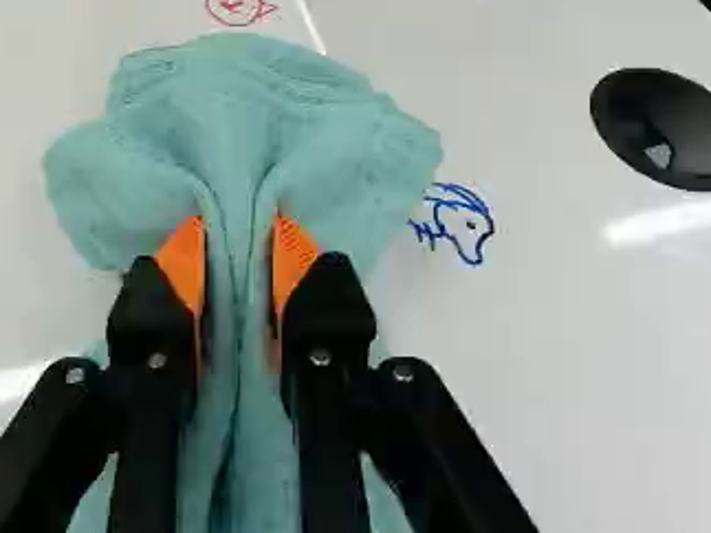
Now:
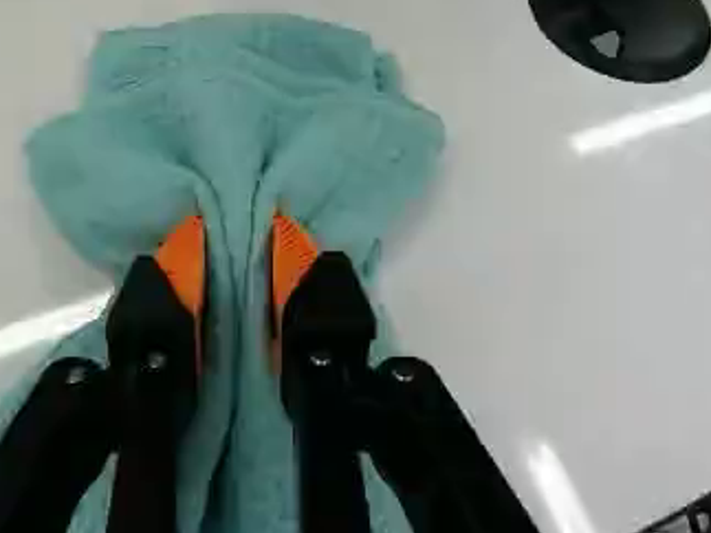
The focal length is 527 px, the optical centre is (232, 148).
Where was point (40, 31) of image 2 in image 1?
hidden
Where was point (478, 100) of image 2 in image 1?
[548, 194]
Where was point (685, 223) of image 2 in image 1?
out of view
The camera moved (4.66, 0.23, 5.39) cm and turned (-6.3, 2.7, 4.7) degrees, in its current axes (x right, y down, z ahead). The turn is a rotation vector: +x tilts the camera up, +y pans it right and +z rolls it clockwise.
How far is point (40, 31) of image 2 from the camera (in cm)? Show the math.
Same point in image 1: hidden, so can't triangulate
Depth ≈ 26.6 cm
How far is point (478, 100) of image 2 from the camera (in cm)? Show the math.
Same point in image 1: (548, 194)
Lens distortion: small
With the camera's turn undone = (548, 194) rotated by (6.3, -2.7, -4.7) degrees = (515, 111)
Parallax in x = 515 - 478 = 37 px
Pixels from centre = 515 - 232 = 283 px
Depth = (focal length * move right - pixels from centre * move ahead) / parallax = (527 * 4.66 - 283 * 5.39) / 37 = (2455.82 - 1525.37) / 37 = 930.45 / 37 = 25.1 cm
